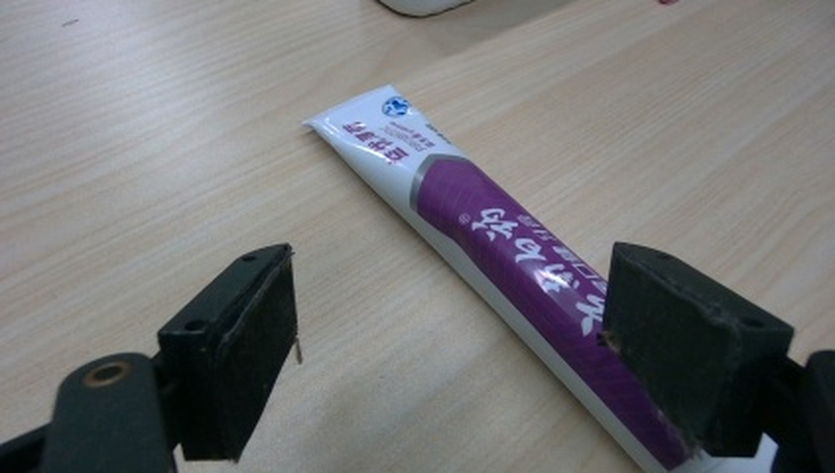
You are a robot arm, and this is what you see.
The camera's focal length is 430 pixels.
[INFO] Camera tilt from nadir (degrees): 35
